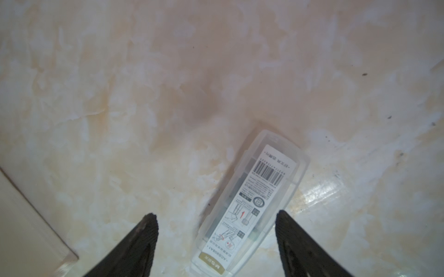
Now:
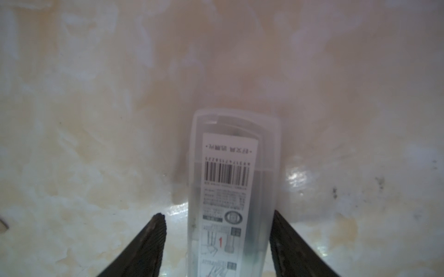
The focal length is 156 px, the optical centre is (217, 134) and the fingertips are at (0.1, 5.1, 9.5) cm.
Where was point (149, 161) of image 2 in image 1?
[163, 182]
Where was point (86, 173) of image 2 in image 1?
[127, 200]
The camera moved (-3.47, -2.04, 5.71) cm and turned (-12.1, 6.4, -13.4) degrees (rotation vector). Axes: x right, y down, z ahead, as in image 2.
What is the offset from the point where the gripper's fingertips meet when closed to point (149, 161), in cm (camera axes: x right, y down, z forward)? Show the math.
Same point in image 1: (163, 182)
Lens distortion: small, but non-square pixels can throw off triangulation
Depth by eye ≈ 10.2 cm
Right of the camera ≈ -4.5 cm
Down from the camera ≈ 1.6 cm
Offset = (right, down, depth) - fingertips = (-4.5, 1.6, 10.2) - (0.1, 5.1, 9.5) = (-4.6, -3.5, 0.7) cm
Between the fingers? no
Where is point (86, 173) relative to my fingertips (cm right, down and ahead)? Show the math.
Same point in image 1: (127, 200)
Lens distortion: small, but non-square pixels can throw off triangulation
Depth by eye ≈ 11.1 cm
Right of the camera ≈ -9.3 cm
Down from the camera ≈ 2.6 cm
Offset = (right, down, depth) - fingertips = (-9.3, 2.6, 11.1) - (0.1, 5.1, 9.5) = (-9.4, -2.5, 1.6) cm
Between the fingers? no
